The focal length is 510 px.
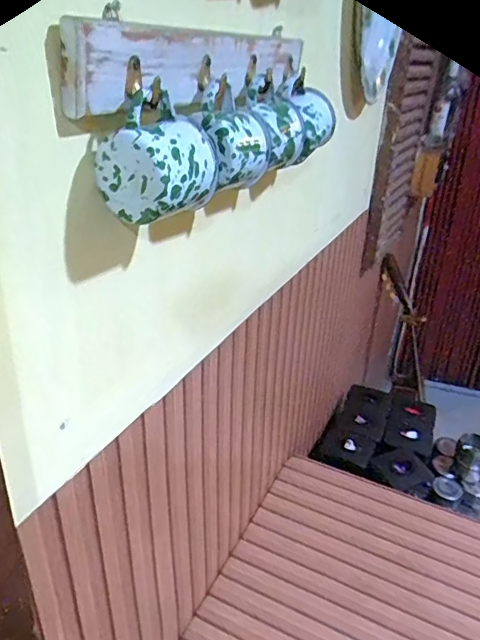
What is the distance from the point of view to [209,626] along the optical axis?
0.821 metres

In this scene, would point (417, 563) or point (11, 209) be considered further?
point (417, 563)

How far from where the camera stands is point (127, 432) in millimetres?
537

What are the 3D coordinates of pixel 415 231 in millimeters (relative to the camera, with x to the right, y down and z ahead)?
(844, -424, 2465)

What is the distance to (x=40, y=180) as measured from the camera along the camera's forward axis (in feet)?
1.157

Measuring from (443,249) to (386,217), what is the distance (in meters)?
1.249

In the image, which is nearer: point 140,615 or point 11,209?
point 11,209

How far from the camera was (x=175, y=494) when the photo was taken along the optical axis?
0.679 meters

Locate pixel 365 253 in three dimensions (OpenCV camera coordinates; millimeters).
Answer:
(359, -188, 1465)

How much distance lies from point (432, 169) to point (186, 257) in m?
1.635

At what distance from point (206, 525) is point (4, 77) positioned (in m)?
0.693

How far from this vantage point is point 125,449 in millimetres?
540

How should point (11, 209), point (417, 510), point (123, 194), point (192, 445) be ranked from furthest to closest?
1. point (417, 510)
2. point (192, 445)
3. point (123, 194)
4. point (11, 209)

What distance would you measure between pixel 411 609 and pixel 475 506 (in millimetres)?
596

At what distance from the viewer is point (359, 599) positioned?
2.856ft

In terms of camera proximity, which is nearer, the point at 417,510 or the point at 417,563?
the point at 417,563

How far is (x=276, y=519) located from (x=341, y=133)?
75.4 cm

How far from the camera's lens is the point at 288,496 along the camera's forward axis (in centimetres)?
106.1

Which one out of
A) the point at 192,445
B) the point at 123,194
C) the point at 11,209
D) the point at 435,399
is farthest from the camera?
the point at 435,399

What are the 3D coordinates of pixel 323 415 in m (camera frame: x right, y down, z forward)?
(0.231, 0.264, 1.416)

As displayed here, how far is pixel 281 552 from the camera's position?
3.099ft

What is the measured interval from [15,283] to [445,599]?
34.81 inches

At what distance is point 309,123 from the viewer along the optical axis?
0.609 m
